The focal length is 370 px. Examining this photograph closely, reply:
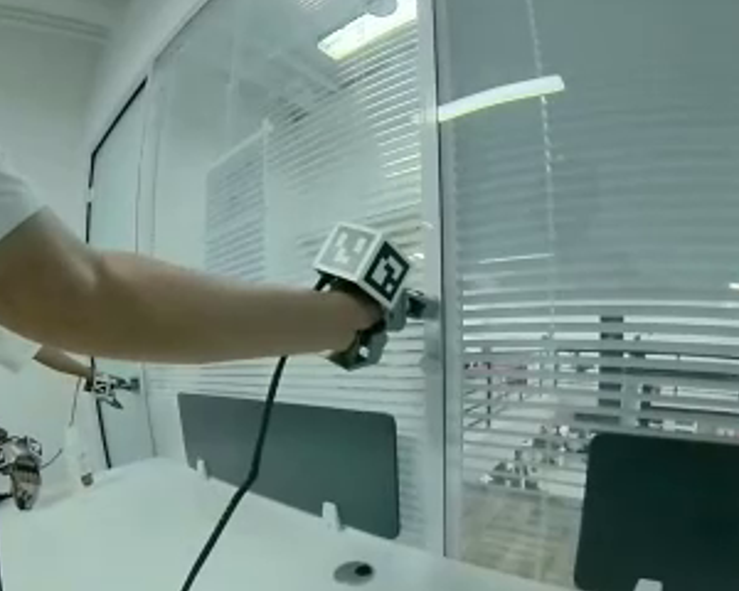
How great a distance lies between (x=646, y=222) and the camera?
44.2cm

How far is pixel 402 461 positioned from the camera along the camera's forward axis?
608 mm

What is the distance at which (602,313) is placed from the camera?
0.46 meters

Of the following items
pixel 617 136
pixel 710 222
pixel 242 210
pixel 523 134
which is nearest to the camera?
pixel 710 222

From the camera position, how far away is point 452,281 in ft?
2.00

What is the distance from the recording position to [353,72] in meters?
0.80

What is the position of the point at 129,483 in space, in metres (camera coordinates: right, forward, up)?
(-0.763, 0.959, -0.523)

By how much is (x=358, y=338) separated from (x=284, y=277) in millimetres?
435

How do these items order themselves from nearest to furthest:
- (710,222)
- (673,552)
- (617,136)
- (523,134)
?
(673,552), (710,222), (617,136), (523,134)

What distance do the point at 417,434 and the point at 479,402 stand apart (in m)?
0.13

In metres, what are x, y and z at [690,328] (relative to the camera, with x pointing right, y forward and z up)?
(0.414, 0.387, -0.016)

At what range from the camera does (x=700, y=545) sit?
28.5 centimetres

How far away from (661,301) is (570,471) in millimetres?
272

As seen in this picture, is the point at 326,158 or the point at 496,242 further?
the point at 326,158

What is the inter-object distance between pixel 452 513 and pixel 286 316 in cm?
43.4

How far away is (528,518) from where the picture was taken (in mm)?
462

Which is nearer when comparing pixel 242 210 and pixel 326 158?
pixel 326 158

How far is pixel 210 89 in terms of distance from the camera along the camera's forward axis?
1.19m

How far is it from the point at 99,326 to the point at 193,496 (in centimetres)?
79.2

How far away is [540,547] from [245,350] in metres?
0.51

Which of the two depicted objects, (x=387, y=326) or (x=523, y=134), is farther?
(x=523, y=134)

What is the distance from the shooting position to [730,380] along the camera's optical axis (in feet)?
1.12

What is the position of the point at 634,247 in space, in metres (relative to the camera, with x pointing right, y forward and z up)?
(0.353, 0.449, 0.085)
